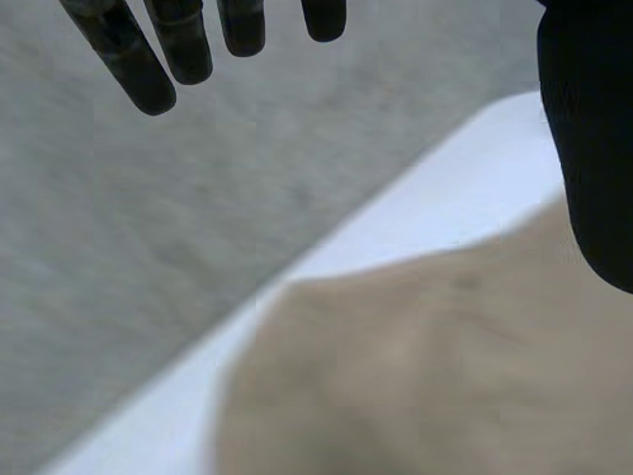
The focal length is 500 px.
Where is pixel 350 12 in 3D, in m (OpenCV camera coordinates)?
(0.049, -0.324, 0.706)

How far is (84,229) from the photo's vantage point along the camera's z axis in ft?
1.749

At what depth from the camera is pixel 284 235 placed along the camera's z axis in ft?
2.197

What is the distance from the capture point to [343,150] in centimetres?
71.9

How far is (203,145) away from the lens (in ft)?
1.970

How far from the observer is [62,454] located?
534mm

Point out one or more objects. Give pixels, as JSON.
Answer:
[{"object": "tan cloth", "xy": [490, 413]}]

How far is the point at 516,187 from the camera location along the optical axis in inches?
21.44

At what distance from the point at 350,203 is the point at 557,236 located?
34.7 centimetres

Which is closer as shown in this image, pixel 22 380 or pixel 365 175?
pixel 22 380

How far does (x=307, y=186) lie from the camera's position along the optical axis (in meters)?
0.686

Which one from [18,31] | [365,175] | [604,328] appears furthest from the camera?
[365,175]

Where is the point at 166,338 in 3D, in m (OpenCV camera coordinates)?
(-0.173, 0.117, 0.587)

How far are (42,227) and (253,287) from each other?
9.75 inches

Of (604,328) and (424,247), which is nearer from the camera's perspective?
(604,328)

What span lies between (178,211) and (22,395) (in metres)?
0.243

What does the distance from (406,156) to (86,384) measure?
542 mm

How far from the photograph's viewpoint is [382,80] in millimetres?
749
